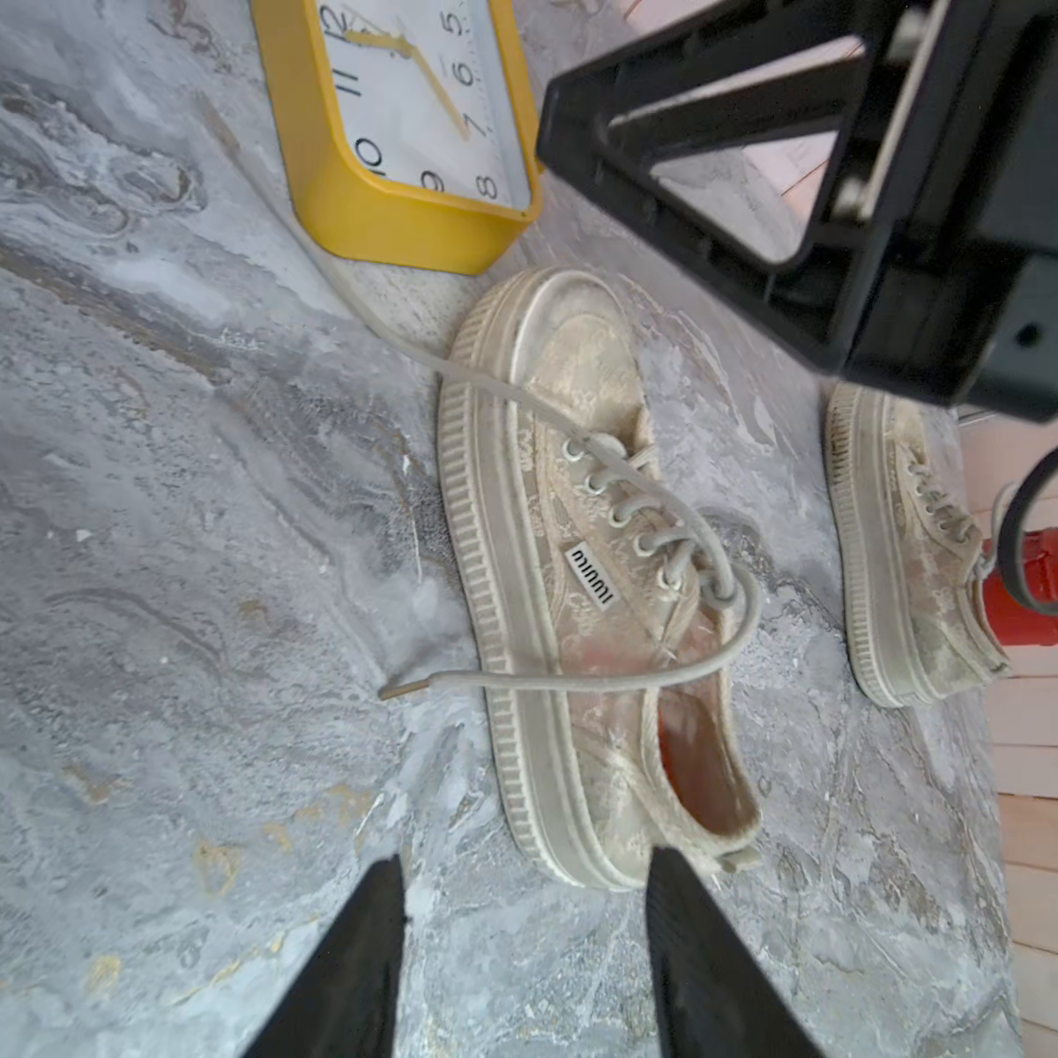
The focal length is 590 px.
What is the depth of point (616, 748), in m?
0.206
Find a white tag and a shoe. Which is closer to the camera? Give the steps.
White tag: at (580, 556), depth ≈ 22.0 cm
Shoe: at (927, 651), depth ≈ 40.8 cm
Depths: 22.0 < 40.8
Closer: white tag
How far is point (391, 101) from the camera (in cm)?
23.0
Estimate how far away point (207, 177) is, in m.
0.214
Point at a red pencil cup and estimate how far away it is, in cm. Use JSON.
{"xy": [1027, 629], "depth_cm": 48.1}
